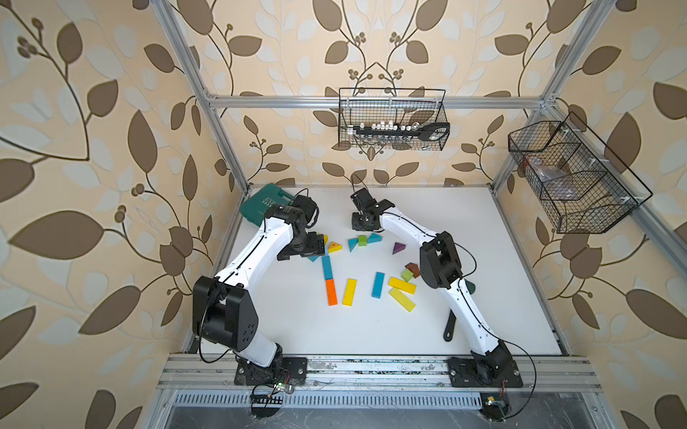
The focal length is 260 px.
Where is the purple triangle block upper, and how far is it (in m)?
(397, 248), 0.994 m
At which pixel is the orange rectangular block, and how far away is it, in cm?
(331, 294), 90.1 cm
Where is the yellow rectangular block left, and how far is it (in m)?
(349, 292), 0.904 m
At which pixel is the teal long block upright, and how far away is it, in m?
(379, 281), 0.932 m
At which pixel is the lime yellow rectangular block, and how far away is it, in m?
(394, 292), 0.901 m
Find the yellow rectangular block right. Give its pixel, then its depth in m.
(394, 282), 0.930 m
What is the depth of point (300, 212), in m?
0.605
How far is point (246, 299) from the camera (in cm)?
43.6
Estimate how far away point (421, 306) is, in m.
0.874
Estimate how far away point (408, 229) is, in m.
0.711
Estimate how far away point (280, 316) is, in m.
1.138
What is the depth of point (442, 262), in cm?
68.0
